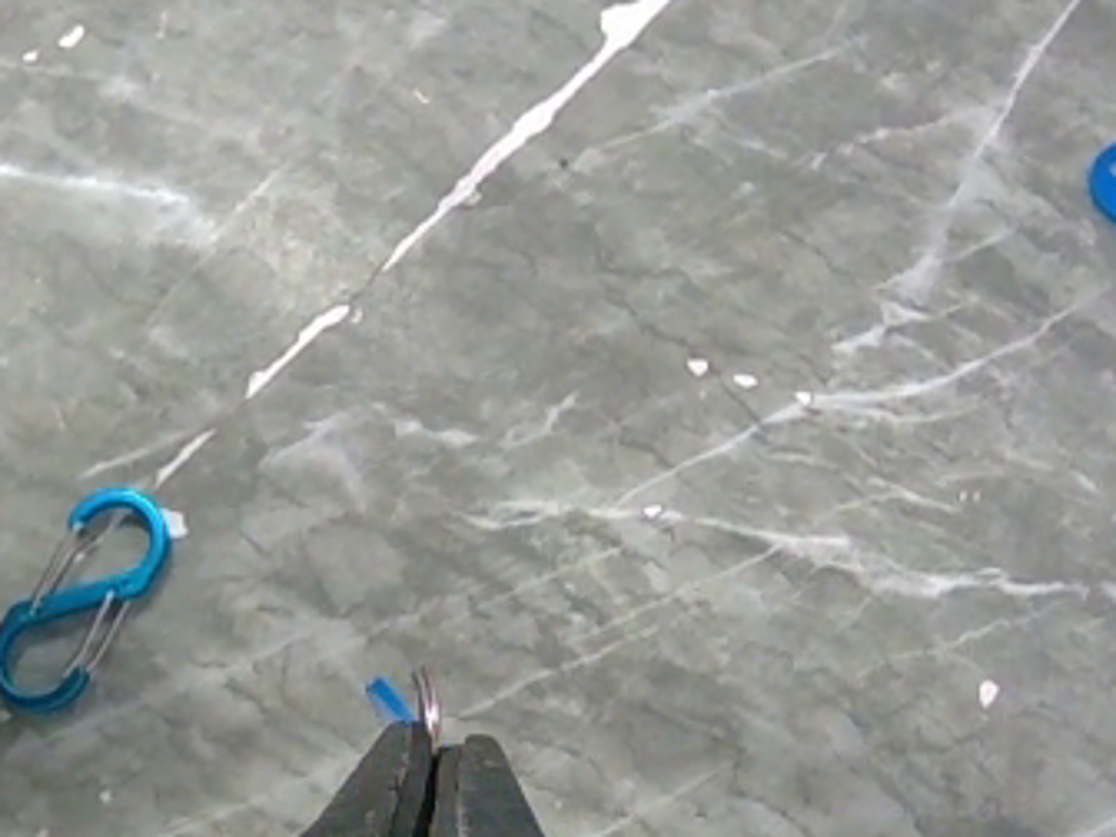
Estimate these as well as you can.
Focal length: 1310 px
Would the test x > width / 2 evaluate to true for the blue carabiner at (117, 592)? Answer: no
If the image were mirrored left to right before planning, on which side, left or right, would the blue carabiner appear? Answer: right
